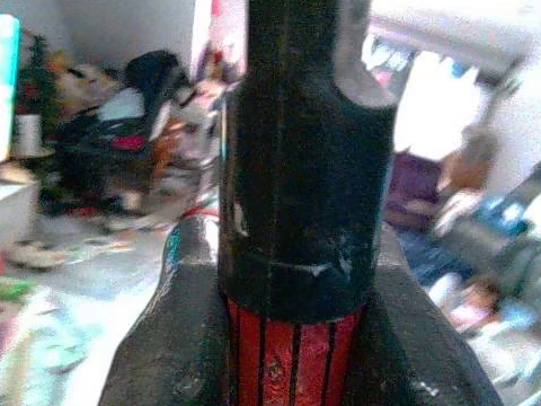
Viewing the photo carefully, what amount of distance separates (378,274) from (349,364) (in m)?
0.014

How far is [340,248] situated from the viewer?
0.199ft

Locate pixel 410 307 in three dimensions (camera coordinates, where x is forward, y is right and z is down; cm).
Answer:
(6.3, 1.9, 1.4)

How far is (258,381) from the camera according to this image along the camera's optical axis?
0.227 feet

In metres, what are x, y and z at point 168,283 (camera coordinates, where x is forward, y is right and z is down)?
(0.076, -0.017, 0.014)

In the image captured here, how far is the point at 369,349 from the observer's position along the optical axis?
0.214 ft

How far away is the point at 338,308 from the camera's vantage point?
0.066m

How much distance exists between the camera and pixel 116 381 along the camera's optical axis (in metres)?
0.059

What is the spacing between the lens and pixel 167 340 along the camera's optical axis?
60mm

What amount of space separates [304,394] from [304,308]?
0.049 feet

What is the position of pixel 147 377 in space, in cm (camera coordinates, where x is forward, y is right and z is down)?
(5.5, -1.5, 2.1)

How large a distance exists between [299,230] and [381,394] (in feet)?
0.079

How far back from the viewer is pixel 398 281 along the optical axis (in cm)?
7.0

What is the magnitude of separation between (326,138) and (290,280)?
0.065ft

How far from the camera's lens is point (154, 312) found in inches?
2.78

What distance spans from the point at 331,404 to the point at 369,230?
28 mm

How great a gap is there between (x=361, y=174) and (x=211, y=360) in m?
0.030

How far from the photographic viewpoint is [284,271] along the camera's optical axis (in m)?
0.062
